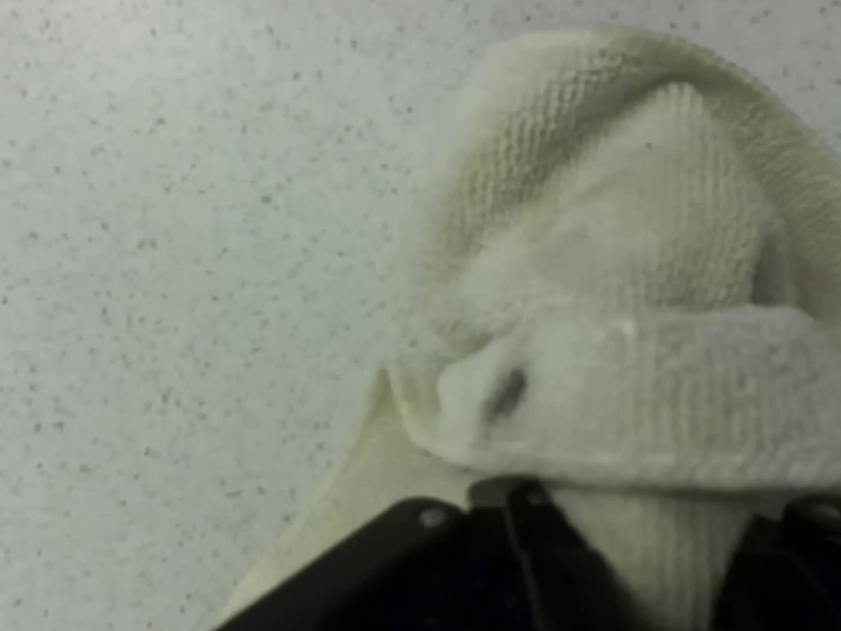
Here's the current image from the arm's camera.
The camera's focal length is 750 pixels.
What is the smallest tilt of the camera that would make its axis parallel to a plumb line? 10 deg
